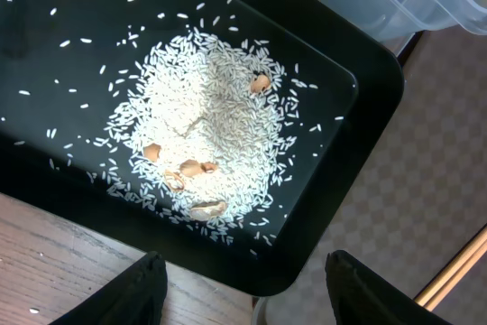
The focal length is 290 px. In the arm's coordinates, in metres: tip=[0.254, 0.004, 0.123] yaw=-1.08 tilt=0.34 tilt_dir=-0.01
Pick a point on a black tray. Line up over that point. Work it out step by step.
Black tray: pixel (16, 60)
Where the gripper would land: (214, 180)
Gap right in the picture ≈ -0.128 m
Gap up in the picture ≈ 0.082 m
Picture right, in the arm's axes = (cos(yaw), sin(yaw)) = (cos(-1.08), sin(-1.08)) = (0.471, -0.882)
Picture up, in the arm's axes = (-sin(yaw), cos(yaw)) = (0.882, 0.471)
Move = gap right × picture right + gap up × picture up = -0.128 × (0.471, -0.882) + 0.082 × (0.882, 0.471) = (0.012, 0.152) m
New position = tip + move = (0.254, 0.004) + (0.012, 0.152) = (0.266, 0.156) m
Length of the move = √(0.012² + 0.152²) = 0.152 m
Lined up to begin with (within 0.02 m)? 0.152 ≥ 0.02, so no
